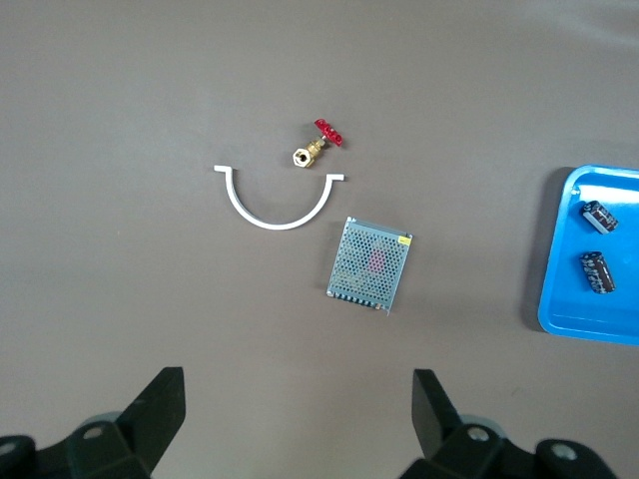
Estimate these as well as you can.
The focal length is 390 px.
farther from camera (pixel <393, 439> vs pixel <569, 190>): pixel <393, 439>
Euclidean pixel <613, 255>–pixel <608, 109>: 23 centimetres
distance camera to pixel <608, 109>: 58 centimetres
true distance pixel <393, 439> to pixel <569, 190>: 49 centimetres
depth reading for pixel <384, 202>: 61 centimetres
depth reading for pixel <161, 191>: 62 centimetres
